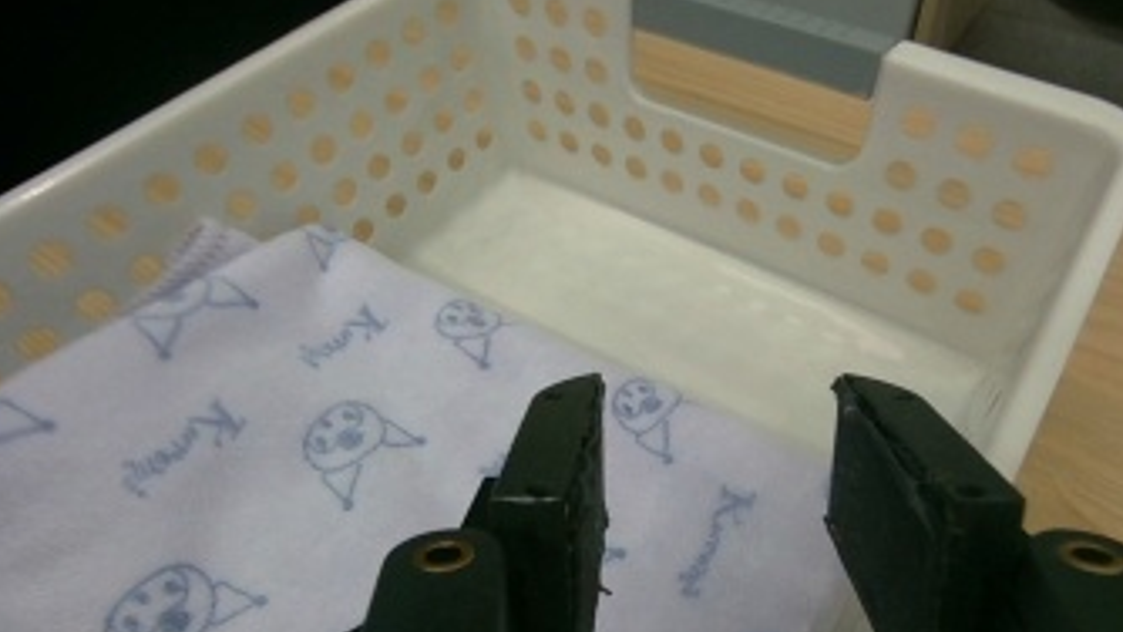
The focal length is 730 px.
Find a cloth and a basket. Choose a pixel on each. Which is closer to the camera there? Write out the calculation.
Cloth: pixel (196, 468), depth ≈ 16.3 cm
Basket: pixel (442, 126), depth ≈ 24.9 cm
Comparison: 16.3 < 24.9
Answer: cloth
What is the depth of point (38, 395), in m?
0.157
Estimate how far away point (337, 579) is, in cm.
15.8
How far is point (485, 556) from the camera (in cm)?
6.9
